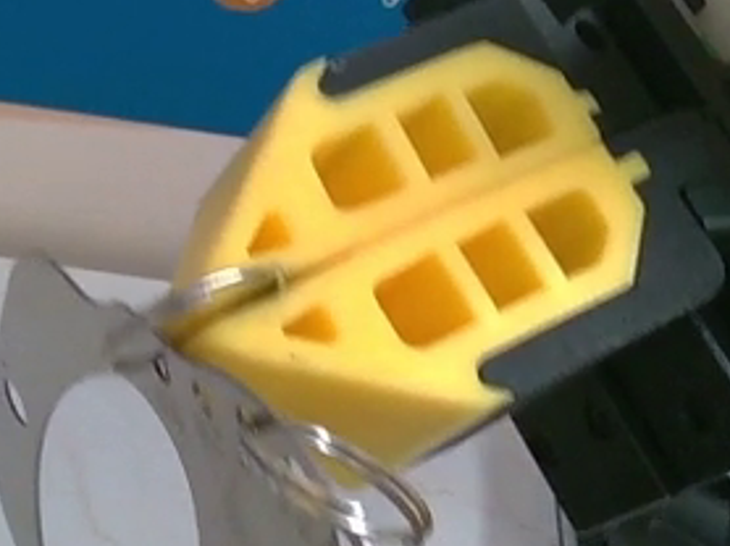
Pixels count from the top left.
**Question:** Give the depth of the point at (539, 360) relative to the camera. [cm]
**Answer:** Somewhere near 12.8 centimetres.

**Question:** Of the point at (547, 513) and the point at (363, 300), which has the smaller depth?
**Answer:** The point at (363, 300) is the nearer one.

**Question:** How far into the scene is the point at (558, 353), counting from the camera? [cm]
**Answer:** Roughly 12.9 centimetres.

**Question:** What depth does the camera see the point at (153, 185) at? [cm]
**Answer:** Somewhere near 83.7 centimetres.

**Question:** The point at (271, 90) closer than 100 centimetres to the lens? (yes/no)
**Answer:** Yes

